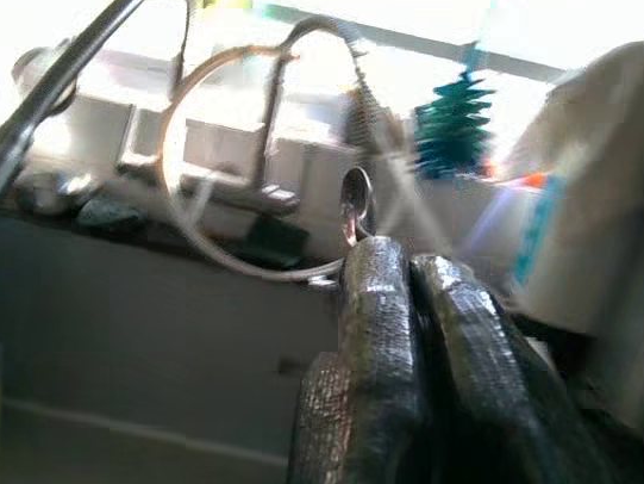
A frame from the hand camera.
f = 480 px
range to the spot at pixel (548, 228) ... 41.2 centimetres
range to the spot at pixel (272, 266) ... 48.7 centimetres
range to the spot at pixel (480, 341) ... 6.3 centimetres
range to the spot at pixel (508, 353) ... 6.2 centimetres
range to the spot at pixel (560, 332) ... 40.8 centimetres
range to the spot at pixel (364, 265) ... 8.2 centimetres
